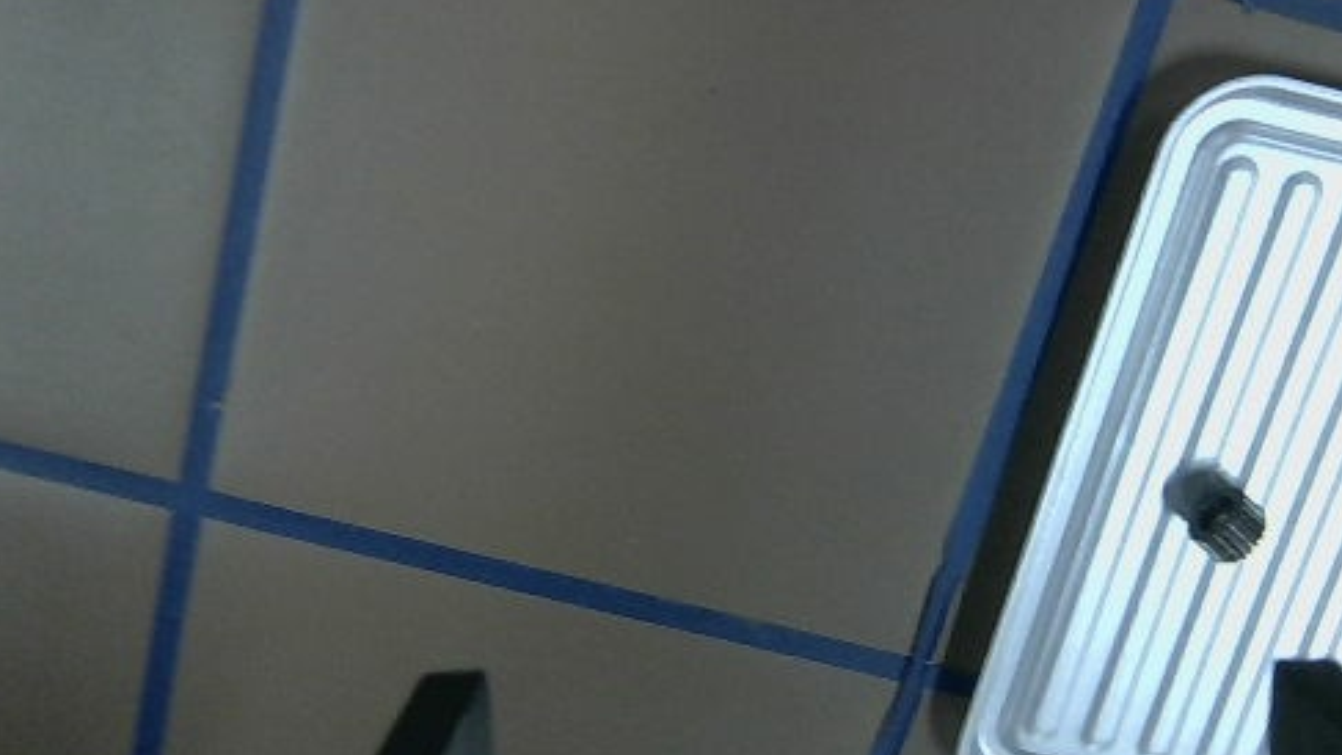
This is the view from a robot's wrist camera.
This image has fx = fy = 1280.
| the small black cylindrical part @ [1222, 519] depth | 39.2 cm. |
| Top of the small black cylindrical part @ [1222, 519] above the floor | 1.9 cm. |
